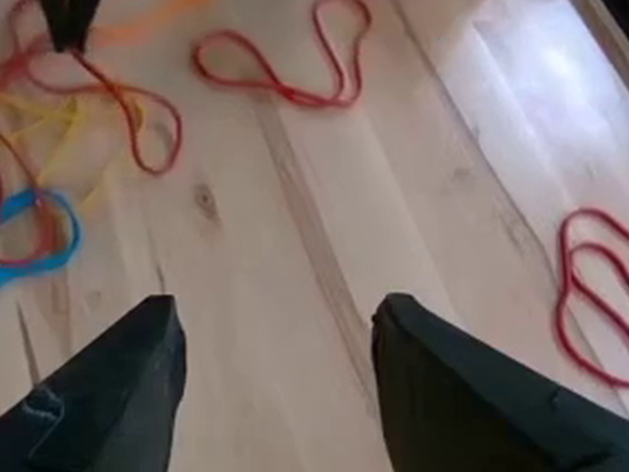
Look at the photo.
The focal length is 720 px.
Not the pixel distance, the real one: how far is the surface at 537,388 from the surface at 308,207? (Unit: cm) 24.3 cm
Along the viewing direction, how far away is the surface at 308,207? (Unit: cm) 31.9 cm
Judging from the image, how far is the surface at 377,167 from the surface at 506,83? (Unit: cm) 10.0 cm
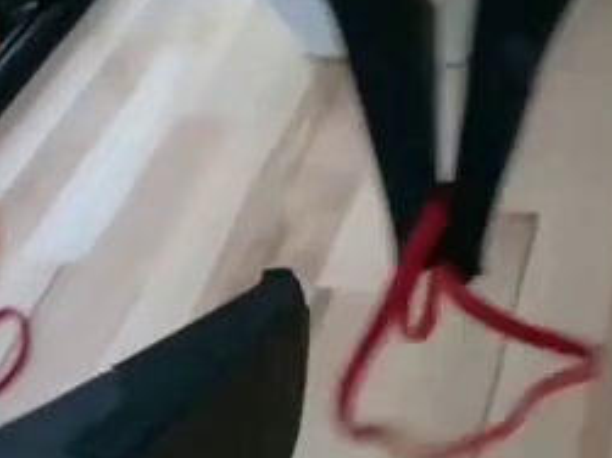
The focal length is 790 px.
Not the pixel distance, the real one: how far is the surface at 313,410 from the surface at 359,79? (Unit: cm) 20.2 cm
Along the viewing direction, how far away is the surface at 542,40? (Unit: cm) 11.4 cm
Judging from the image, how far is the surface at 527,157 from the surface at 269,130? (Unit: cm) 14.1 cm
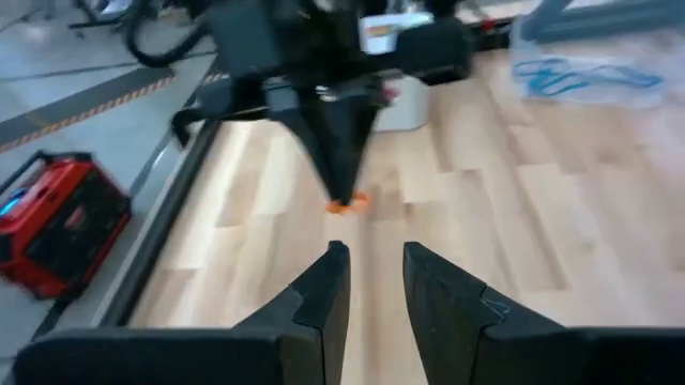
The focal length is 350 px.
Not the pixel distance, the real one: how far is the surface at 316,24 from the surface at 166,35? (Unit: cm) 380.4 cm
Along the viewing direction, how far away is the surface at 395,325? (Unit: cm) 29.5 cm
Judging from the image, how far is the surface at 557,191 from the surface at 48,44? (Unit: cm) 499.9 cm
